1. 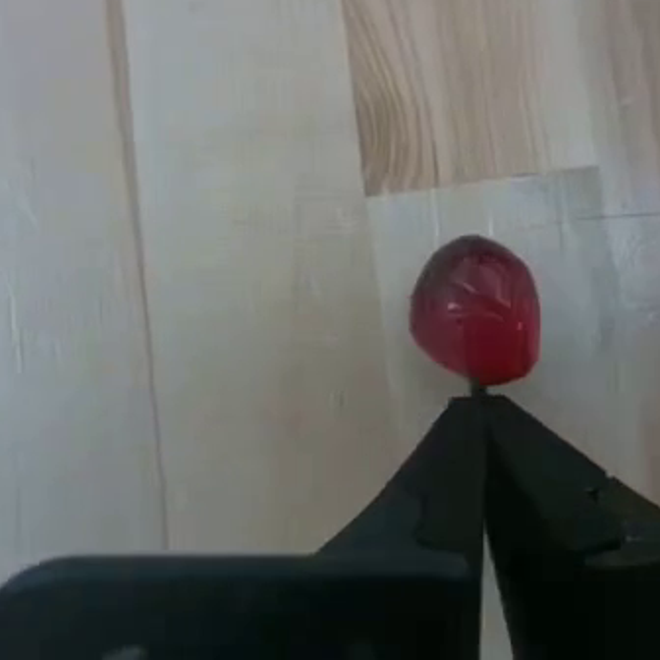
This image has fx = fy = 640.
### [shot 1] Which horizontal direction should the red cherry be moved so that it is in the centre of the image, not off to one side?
left

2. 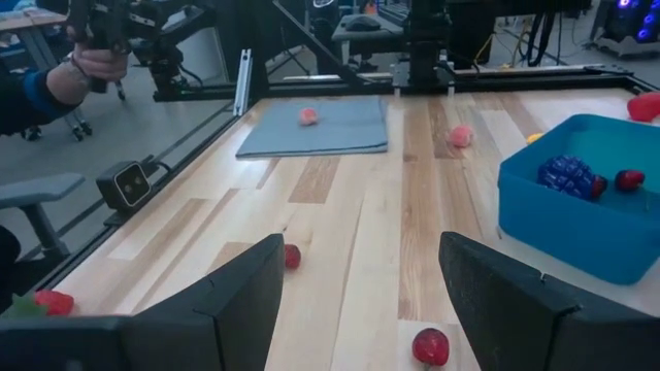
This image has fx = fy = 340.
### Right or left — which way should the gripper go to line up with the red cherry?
right

